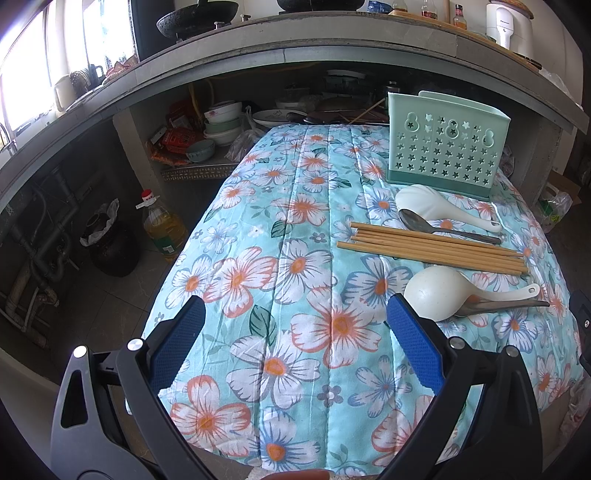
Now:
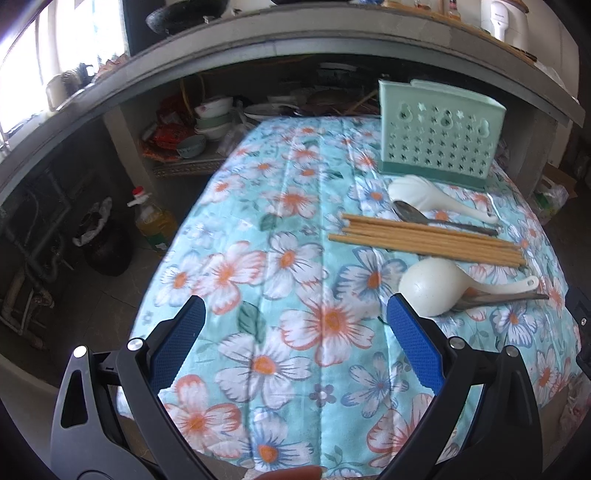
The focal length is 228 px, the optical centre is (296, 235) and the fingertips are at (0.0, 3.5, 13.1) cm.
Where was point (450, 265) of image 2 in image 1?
[454, 273]
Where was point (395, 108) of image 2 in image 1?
[402, 118]
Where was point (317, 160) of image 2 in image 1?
[326, 168]
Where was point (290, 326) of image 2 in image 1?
[300, 330]
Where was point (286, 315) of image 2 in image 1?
[296, 319]
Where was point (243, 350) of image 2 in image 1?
[255, 352]
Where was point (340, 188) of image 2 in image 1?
[348, 197]
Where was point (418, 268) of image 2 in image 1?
[423, 275]
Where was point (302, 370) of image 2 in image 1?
[311, 371]
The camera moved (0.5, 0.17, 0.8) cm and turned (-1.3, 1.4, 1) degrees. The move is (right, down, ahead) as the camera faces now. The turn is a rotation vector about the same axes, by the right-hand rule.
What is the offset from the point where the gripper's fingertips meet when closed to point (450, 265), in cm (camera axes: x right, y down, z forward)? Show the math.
In image 1: (454, 273)
Lens distortion: too large to triangulate
Depth by eye ≈ 16.7 cm
Right of the camera ≈ 13.6 cm
Down from the camera ≈ 2.7 cm
Offset = (right, down, depth) − fingertips = (13.6, 2.7, 16.7) − (0.0, 3.5, 13.1) = (13.6, -0.8, 3.6) cm
Between the fingers? no
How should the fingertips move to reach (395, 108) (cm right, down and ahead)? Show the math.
In image 1: (402, 118)
Lens distortion: too large to triangulate
Depth by eye ≈ 24.5 cm
Right of the camera ≈ 12.9 cm
Down from the camera ≈ -16.8 cm
Offset = (right, down, depth) − fingertips = (12.9, -16.8, 24.5) − (0.0, 3.5, 13.1) = (12.9, -20.3, 11.4) cm
Between the fingers? no
